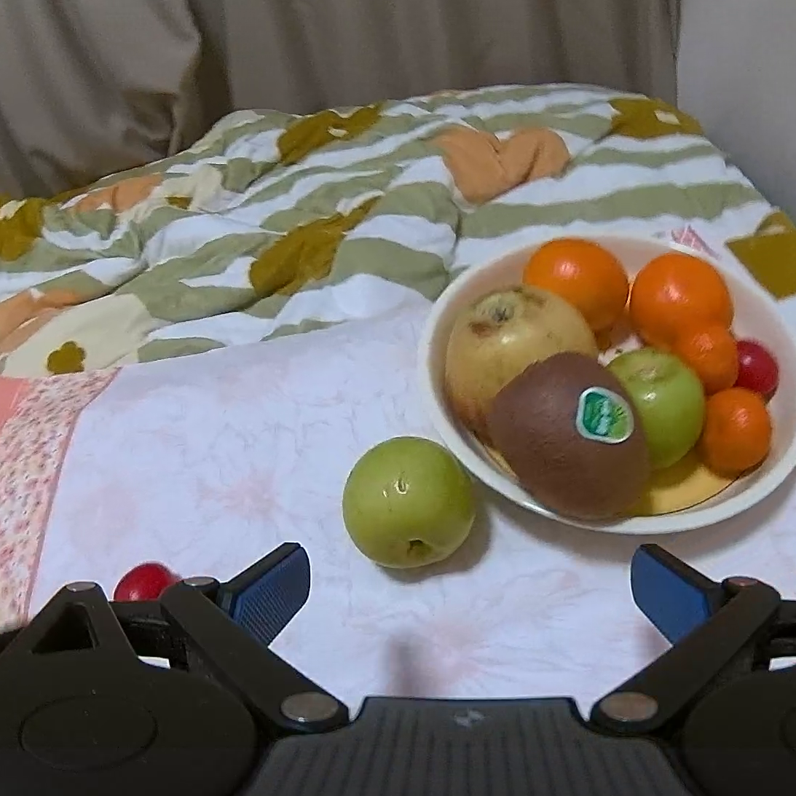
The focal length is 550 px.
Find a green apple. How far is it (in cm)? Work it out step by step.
Position in the image: (408, 507)
Edges: (342, 513), (472, 490)
Span in the image = sqrt((472 - 342)^2 + (513 - 490)^2) = 132 px
Real span ≈ 5.3 cm
Depth = focal length * real span / span in the image = 550 * 5.3 / 132 = 22.1 cm
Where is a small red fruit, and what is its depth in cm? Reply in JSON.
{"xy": [757, 362], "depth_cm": 24.6}
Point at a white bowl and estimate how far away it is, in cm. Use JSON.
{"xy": [757, 313], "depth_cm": 27.1}
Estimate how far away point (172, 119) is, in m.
1.02
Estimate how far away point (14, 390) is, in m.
0.36
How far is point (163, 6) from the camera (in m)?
0.77
